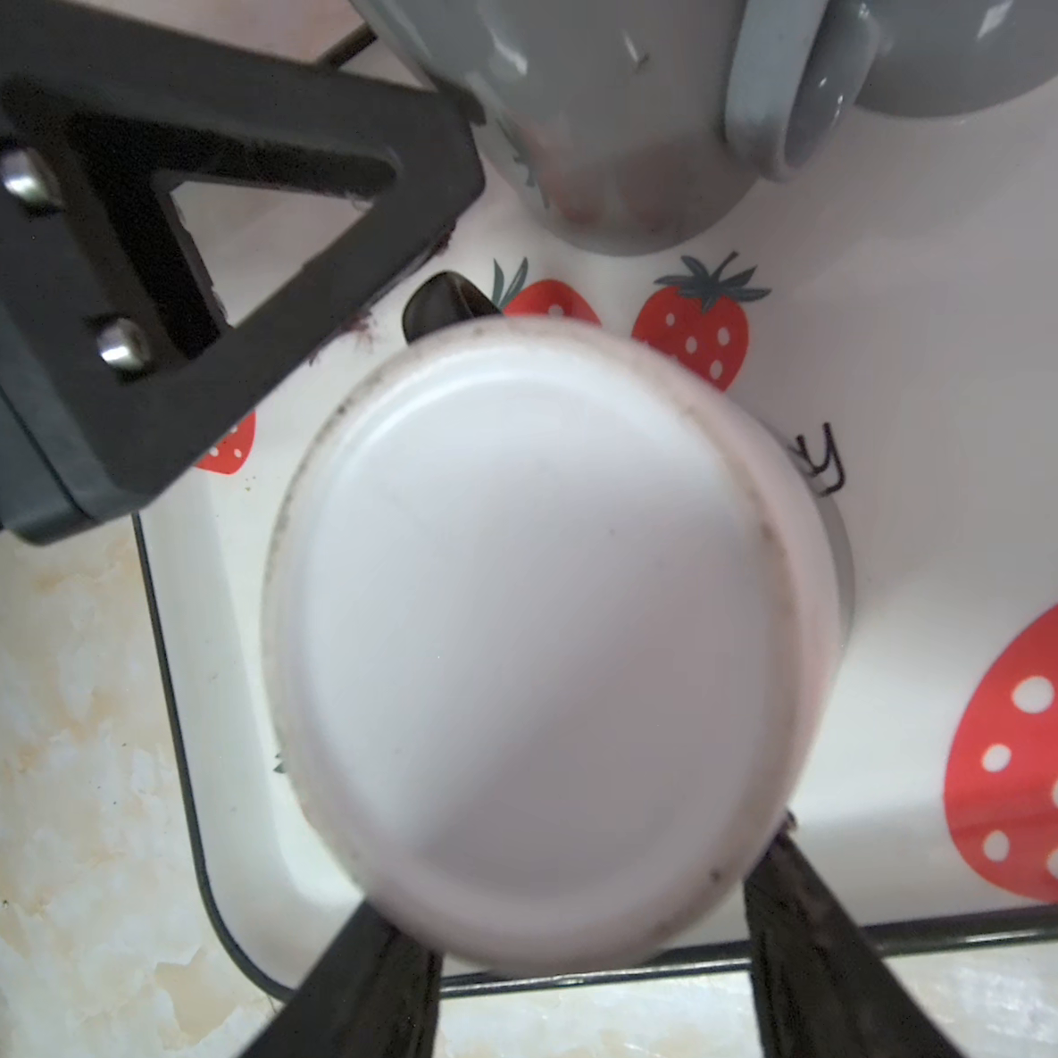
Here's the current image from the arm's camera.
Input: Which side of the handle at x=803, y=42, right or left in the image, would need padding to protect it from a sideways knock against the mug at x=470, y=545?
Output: left
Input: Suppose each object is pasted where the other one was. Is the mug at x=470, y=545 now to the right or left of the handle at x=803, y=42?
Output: right
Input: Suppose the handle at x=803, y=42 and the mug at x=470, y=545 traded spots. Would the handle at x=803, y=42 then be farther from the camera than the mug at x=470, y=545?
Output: no
